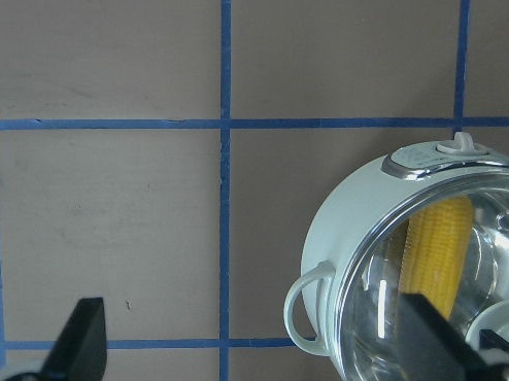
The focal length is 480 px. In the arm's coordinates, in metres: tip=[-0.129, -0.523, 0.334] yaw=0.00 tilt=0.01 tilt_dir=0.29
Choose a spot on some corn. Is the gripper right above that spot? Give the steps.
Corn: pixel (439, 229)
Where the gripper would land: (219, 158)
Error right in the image ≈ 0.185 m
Error up in the image ≈ -0.049 m
Image right, in the arm's axes = (cos(yaw), sin(yaw)) = (cos(0.00), sin(0.00)) = (1.000, 0.000)
Image up, in the arm's axes = (-sin(yaw), cos(yaw)) = (0.000, 1.000)
Move = error right × image right + error up × image up = 0.185 × (1.000, 0.000) + (-0.049) × (0.000, 1.000) = (0.185, -0.049) m
Goal = tip + move = (-0.129, -0.523) + (0.185, -0.049) = (0.056, -0.572) m
Distance to move = √(0.185² + (-0.049)²) = 0.191 m
Lined up (within 0.02 m)? 0.191 ≥ 0.02, so no
